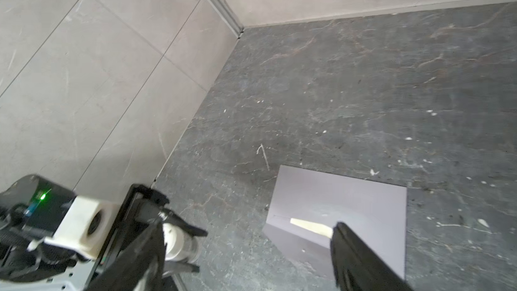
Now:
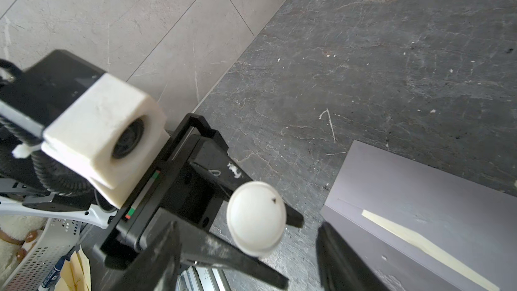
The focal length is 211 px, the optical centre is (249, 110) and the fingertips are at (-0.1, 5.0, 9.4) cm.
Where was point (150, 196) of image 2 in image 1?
[114, 245]
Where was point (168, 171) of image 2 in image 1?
[123, 227]
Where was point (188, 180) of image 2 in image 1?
[137, 229]
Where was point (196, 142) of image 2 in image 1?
[138, 204]
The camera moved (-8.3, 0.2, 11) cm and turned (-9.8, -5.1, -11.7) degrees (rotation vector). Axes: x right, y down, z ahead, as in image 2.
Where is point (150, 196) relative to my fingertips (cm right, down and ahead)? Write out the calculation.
Match in image 1: (114, 245)
Lens distortion: small, but non-square pixels can throw off triangulation
Depth ~ 13.6 cm
Right of the camera ~ -6.3 cm
Down from the camera ~ 5.2 cm
Offset = (right, down, depth) - fingertips = (-6.3, 5.2, 13.6) - (-0.1, 5.0, 9.4) = (-6.2, 0.2, 4.2) cm
Between the fingers? no
